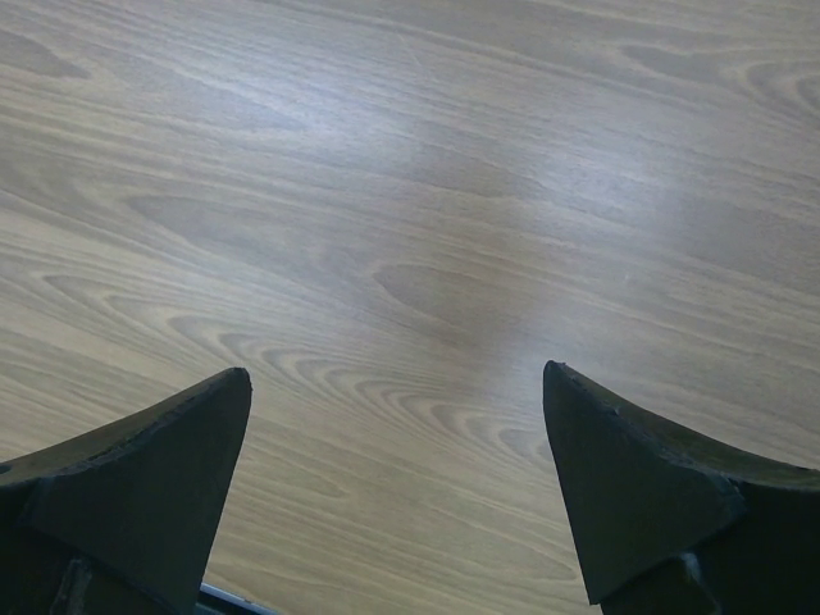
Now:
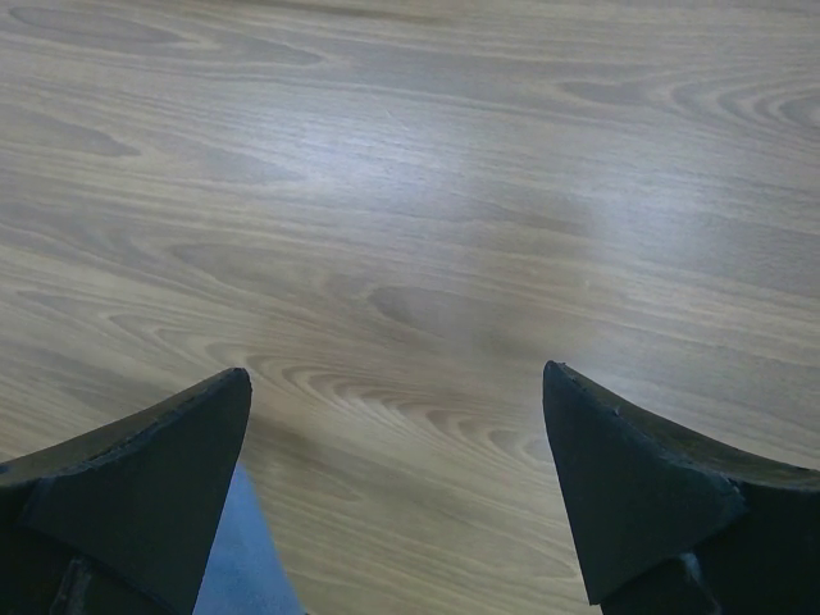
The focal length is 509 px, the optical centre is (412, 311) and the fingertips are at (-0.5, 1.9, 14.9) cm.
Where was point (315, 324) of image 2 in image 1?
[307, 302]
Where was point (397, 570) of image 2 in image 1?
[384, 571]
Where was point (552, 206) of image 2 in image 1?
[598, 189]
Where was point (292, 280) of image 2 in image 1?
[282, 249]
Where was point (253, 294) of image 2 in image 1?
[231, 261]
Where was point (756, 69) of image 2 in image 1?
out of view
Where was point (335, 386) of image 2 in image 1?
[326, 373]
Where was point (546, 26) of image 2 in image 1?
out of view
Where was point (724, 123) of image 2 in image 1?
[798, 113]
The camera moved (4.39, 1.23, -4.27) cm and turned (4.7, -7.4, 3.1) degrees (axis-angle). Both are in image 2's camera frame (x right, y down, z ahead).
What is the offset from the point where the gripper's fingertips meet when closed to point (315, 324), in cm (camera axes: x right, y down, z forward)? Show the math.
Match in image 1: (307, 302)
Lens distortion: small
With the camera's turn undone = (307, 302) rotated by (-4.7, 7.4, -3.1) degrees = (375, 347)
Parallax in x = 375 − 315 = 60 px
Pixels from centre = 375 − 412 = -37 px
Depth = (focal length × move right − pixels from centre × move ahead) ÷ parallax = (509 × 4.39 − (-37) × (-4.27)) ÷ 60 = (2234.51 − 157.99) ÷ 60 = 2076.52 ÷ 60 = 34.6 cm
Right of the camera = (x − centre x) × depth ÷ focal length = (315 − 412) × 34.6 ÷ 509 = -6.6 cm
Down from the camera = (y − centre y) × depth ÷ focal length = (324 − 311) × 34.6 ÷ 509 = 0.9 cm
Offset = (right, down, depth) − fingertips = (-6.6, 0.9, 34.6) − (-0.5, 1.9, 14.9) = (-6.1, -1.0, 19.7) cm
Between the fingers? no
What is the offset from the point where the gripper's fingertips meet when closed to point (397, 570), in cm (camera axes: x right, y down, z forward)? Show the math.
Match in image 1: (384, 571)
Lens distortion: small
With the camera's turn undone = (384, 571) rotated by (-4.7, 7.4, -3.1) degrees = (466, 626)
Parallax in x = 466 − 397 = 69 px
Pixels from centre = 466 − 412 = 54 px
Depth = (focal length × move right − pixels from centre × move ahead) ÷ parallax = (509 × 4.39 − 54 × (-4.27)) ÷ 69 = (2234.51 − (-230.58)) ÷ 69 = 2465.09 ÷ 69 = 35.7 cm
Right of the camera ≈ -1.0 cm
Down from the camera ≈ 18.4 cm
Offset = (right, down, depth) − fingertips = (-1.0, 18.4, 35.7) − (-0.5, 1.9, 14.9) = (-0.5, 16.5, 20.8) cm
Between the fingers? no
